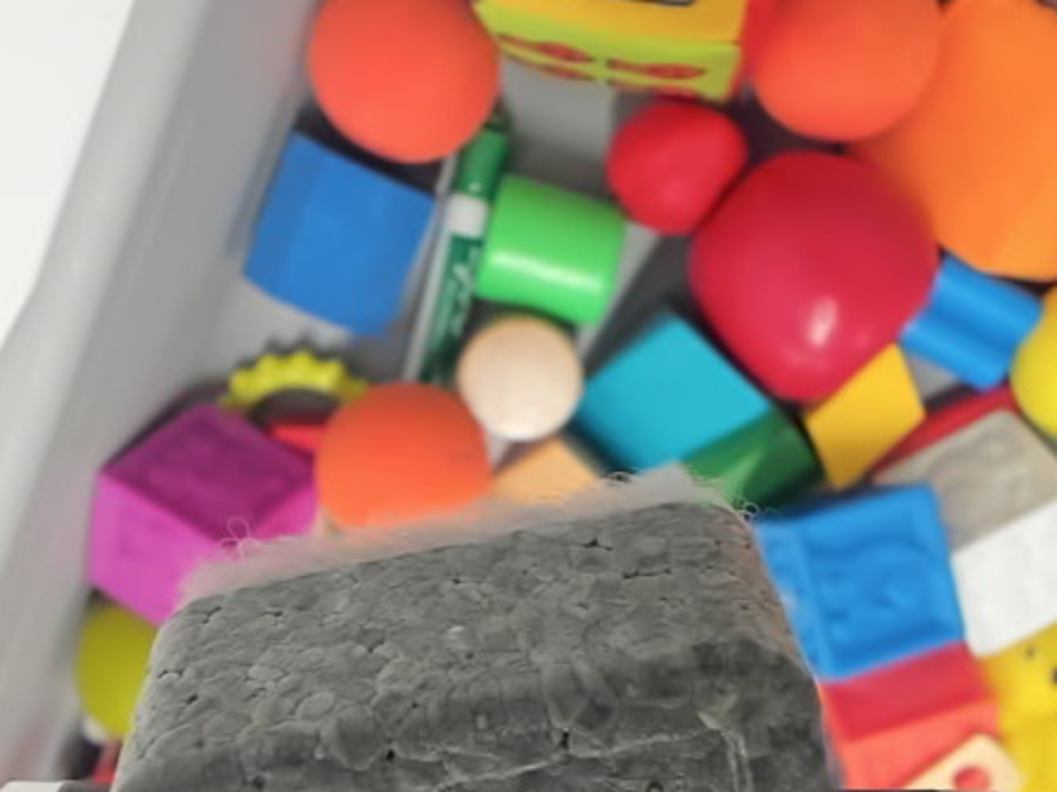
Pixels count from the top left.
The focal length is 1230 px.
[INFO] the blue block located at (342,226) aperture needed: 5.1 cm
